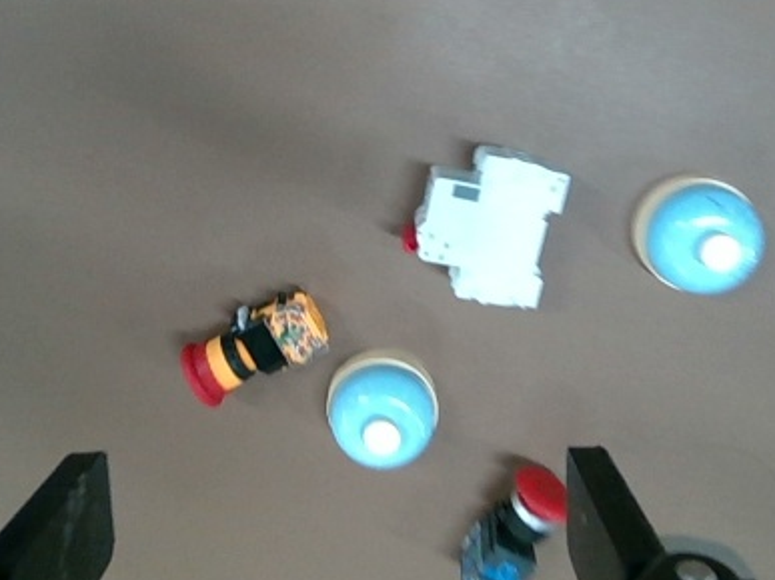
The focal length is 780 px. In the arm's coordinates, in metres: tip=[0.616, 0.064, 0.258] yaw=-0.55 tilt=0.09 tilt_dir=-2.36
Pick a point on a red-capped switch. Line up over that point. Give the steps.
Red-capped switch: at (513, 539)
Where the gripper would land: (374, 191)
Offset right in the picture ≈ 0.078 m
Offset up in the picture ≈ -0.201 m
Picture right, in the arm's axes = (cos(yaw), sin(yaw)) = (cos(-0.55), sin(-0.55)) = (0.853, -0.523)
Picture up, in the arm's axes = (-sin(yaw), cos(yaw)) = (0.523, 0.853)
Move = offset right × picture right + offset up × picture up = 0.078 × (0.853, -0.523) + (-0.201) × (0.523, 0.853) = (-0.039, -0.212) m
Target = tip + move = (0.616, 0.064) + (-0.039, -0.212) = (0.577, -0.148) m
Length of the move = √((-0.039)² + (-0.212)²) = 0.216 m
Lined up before moving (within 0.02 m)? 0.216 ≥ 0.02, so no
